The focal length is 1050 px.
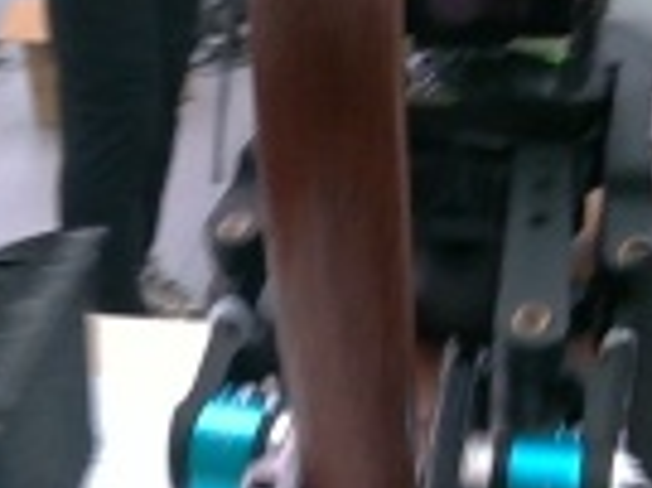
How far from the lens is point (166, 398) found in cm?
58.4

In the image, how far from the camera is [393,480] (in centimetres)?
10.7

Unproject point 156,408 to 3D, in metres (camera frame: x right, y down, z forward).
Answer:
(-0.094, 0.091, 0.574)

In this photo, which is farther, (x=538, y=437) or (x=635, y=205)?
(x=635, y=205)

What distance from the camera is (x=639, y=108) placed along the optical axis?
0.184 m

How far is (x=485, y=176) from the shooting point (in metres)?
0.185

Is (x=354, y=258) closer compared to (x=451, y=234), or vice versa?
(x=354, y=258)

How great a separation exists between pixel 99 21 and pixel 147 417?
0.804m

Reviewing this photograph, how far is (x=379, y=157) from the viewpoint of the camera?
3.50 inches

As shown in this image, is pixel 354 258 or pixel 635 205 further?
pixel 635 205

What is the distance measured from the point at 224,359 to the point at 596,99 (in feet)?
0.255

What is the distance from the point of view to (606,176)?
176mm

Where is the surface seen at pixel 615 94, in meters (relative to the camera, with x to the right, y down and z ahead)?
(0.051, -0.026, 0.188)

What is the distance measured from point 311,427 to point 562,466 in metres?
0.044

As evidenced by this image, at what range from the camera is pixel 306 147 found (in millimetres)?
87

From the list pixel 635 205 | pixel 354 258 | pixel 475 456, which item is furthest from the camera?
pixel 635 205

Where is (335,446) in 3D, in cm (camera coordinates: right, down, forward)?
(0.1, 2.0, 10.3)

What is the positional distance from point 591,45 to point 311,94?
11.9 cm

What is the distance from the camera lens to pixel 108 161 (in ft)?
4.382

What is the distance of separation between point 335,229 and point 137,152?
50.52 inches

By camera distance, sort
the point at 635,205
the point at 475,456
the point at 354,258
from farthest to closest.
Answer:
the point at 635,205
the point at 475,456
the point at 354,258

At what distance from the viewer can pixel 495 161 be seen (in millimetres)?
185
